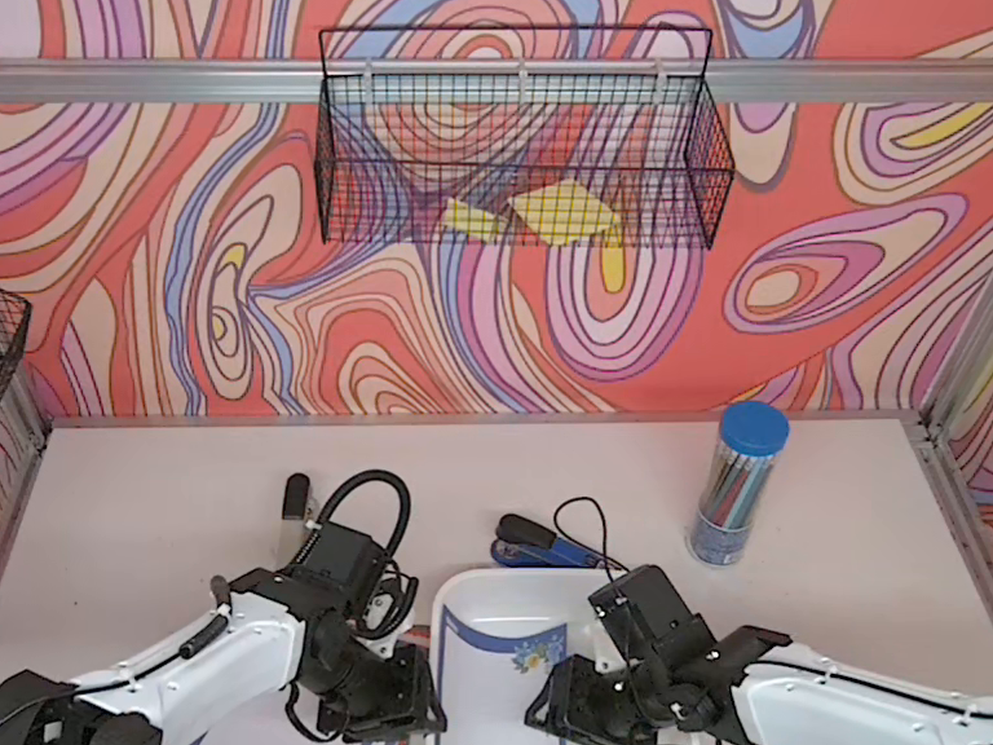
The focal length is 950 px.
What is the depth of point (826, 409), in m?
1.278
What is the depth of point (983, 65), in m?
0.923
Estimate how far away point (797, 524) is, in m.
1.125
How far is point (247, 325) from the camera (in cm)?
116.0
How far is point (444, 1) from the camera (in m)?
0.889
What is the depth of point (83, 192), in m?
1.023
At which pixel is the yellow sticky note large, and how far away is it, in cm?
(563, 212), 92.5 cm
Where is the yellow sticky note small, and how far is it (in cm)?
(484, 226), 85.0 cm
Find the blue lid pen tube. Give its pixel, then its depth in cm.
(754, 439), 94.4 cm
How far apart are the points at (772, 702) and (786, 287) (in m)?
0.670
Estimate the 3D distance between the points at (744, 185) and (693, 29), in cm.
18.7
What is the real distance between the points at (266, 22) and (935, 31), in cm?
63.9
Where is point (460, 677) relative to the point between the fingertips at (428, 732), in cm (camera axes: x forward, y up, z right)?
9.4, 3.6, 3.2
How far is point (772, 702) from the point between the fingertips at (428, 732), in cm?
36.3
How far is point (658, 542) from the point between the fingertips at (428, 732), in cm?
37.7
